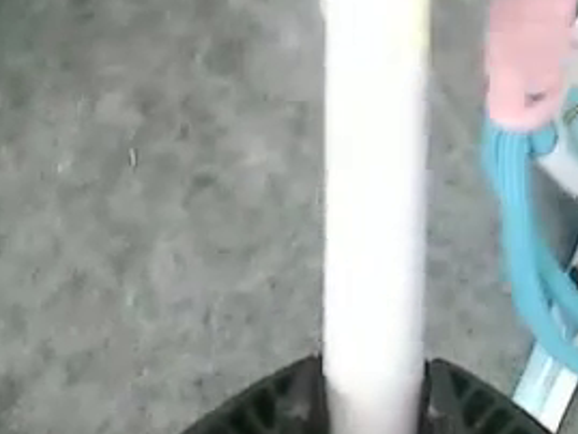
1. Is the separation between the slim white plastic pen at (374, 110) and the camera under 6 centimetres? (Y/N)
N
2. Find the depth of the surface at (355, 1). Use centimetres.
12.1 centimetres
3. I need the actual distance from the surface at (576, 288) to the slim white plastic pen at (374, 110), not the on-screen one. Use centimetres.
11.4 centimetres
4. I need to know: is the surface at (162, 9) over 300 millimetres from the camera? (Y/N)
N
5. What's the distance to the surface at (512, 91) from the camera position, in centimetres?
16.8 centimetres
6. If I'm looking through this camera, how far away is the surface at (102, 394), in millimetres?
236 millimetres
